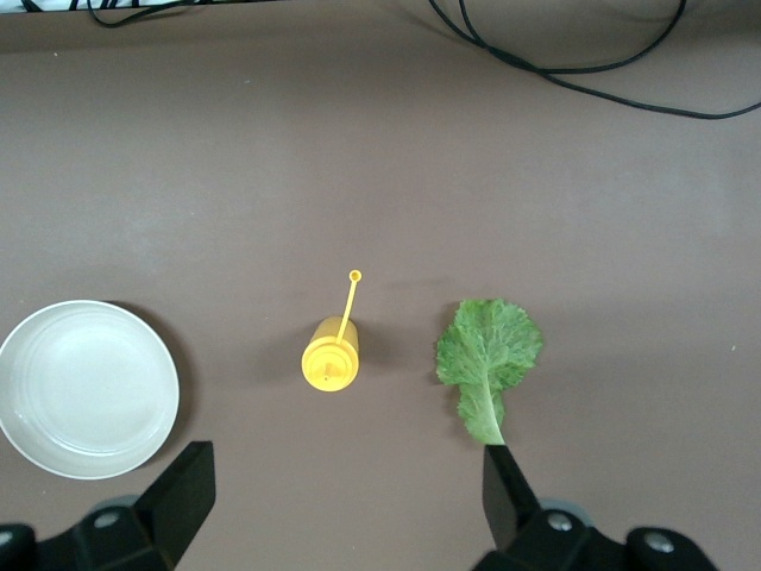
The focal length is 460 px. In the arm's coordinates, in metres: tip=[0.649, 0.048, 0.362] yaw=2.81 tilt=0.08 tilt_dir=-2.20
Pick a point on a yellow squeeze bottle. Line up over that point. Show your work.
Yellow squeeze bottle: pixel (331, 361)
Going straight down, the gripper lands at: (363, 328)
Offset right in the picture ~ -0.025 m
Offset up in the picture ~ -0.007 m
Picture right, in the arm's axes = (cos(yaw), sin(yaw)) = (cos(2.81), sin(2.81)) = (-0.946, 0.326)
Picture up, in the arm's axes = (-sin(yaw), cos(yaw)) = (-0.326, -0.946)
Move = offset right * picture right + offset up * picture up = -0.025 * (-0.946, 0.326) + (-0.007) * (-0.326, -0.946) = (0.026, -0.002) m
New position = tip + move = (0.649, 0.048) + (0.026, -0.002) = (0.675, 0.046) m
Length of the move = sqrt(0.026**2 + (-0.002)**2) = 0.026 m
Lined up already (within 0.02 m)? 0.026 >= 0.02, so no
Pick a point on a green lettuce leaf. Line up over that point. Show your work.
Green lettuce leaf: pixel (488, 351)
Going straight down, the gripper lands at: (363, 328)
Offset right in the picture ~ 0.139 m
Offset up in the picture ~ -0.025 m
Picture right, in the arm's axes = (cos(yaw), sin(yaw)) = (cos(2.81), sin(2.81)) = (-0.946, 0.326)
Picture up, in the arm's axes = (-sin(yaw), cos(yaw)) = (-0.326, -0.946)
Move = offset right * picture right + offset up * picture up = 0.139 * (-0.946, 0.326) + (-0.025) * (-0.326, -0.946) = (-0.123, 0.069) m
New position = tip + move = (0.649, 0.048) + (-0.123, 0.069) = (0.526, 0.117) m
Length of the move = sqrt((-0.123)**2 + 0.069**2) = 0.141 m
Lined up already (within 0.02 m)? 0.141 >= 0.02, so no
